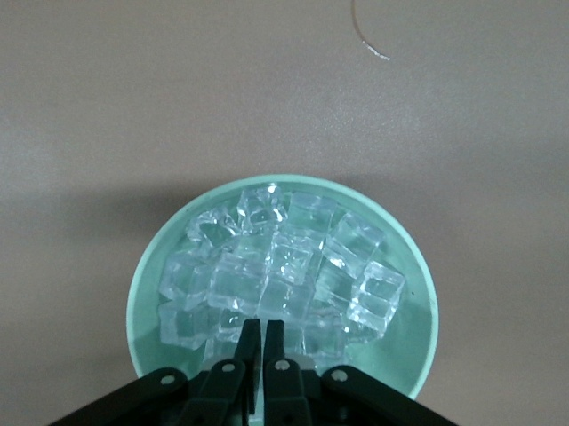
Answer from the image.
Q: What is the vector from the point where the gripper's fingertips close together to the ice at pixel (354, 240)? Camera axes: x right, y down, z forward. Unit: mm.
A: [43, -48, -1]
